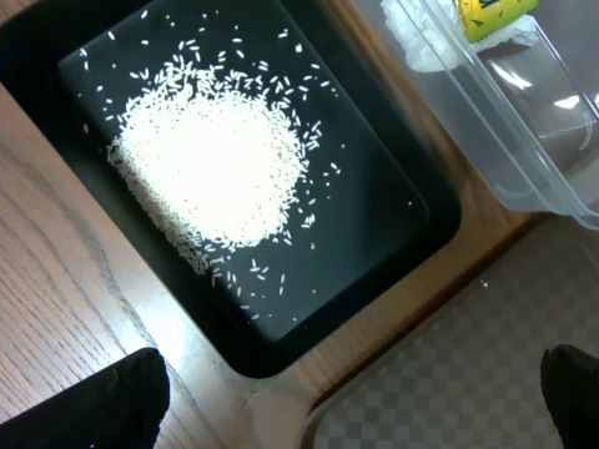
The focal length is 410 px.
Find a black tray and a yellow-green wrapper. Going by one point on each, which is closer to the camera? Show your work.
Black tray: at (389, 213), depth ~ 30.8 cm
Yellow-green wrapper: at (489, 23), depth ~ 27.4 cm
Compare the depths: 27.4 < 30.8
Closer to the camera: yellow-green wrapper
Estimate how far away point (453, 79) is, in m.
0.241
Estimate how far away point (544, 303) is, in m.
0.325
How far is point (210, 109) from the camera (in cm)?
28.9
